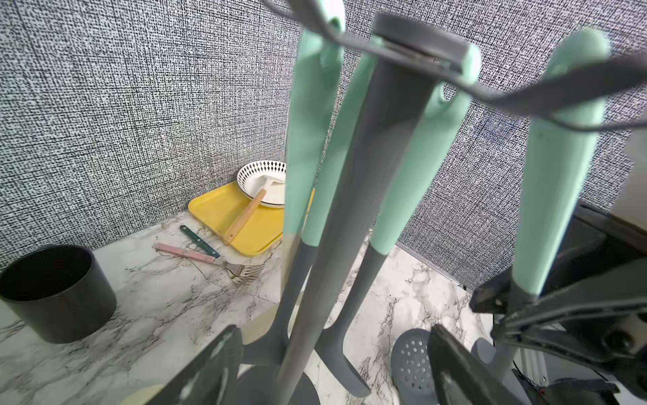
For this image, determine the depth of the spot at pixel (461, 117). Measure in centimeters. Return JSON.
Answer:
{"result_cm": 10}
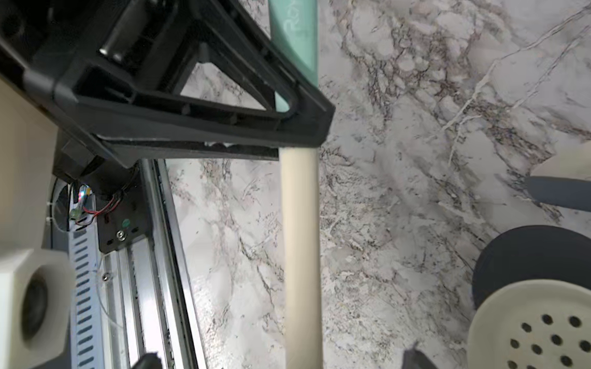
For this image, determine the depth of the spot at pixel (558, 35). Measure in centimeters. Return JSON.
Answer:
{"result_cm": 48}
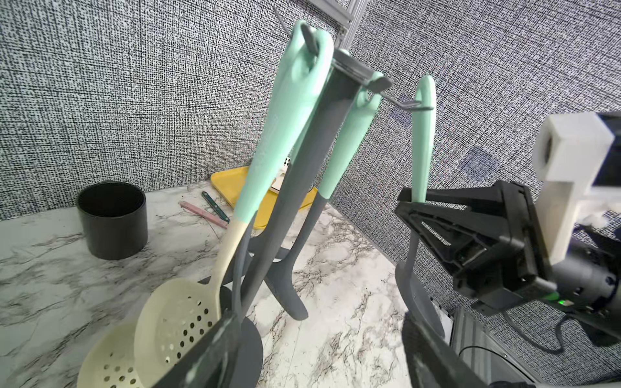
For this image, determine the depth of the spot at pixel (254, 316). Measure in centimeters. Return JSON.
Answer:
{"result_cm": 39}
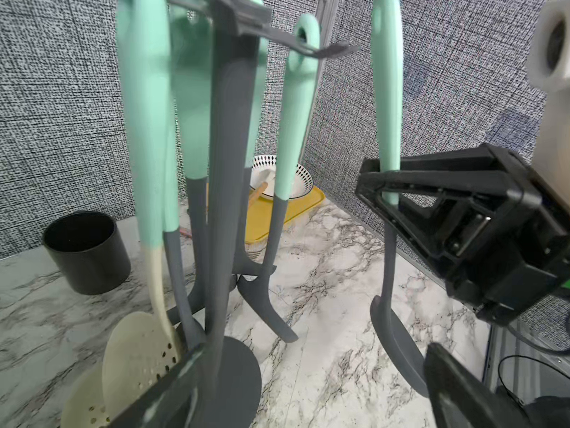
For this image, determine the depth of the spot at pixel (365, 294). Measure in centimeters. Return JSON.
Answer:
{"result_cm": 49}
